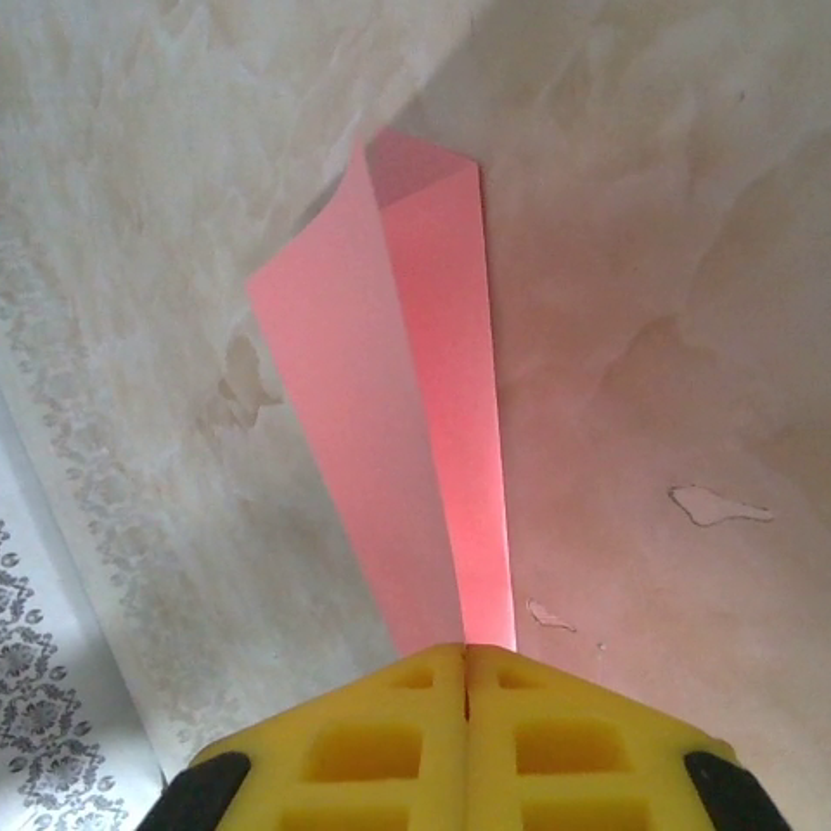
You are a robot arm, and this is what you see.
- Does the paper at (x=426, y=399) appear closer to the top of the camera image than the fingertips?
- yes
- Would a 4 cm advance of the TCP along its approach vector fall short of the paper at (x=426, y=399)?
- yes
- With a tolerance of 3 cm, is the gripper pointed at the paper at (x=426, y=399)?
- yes
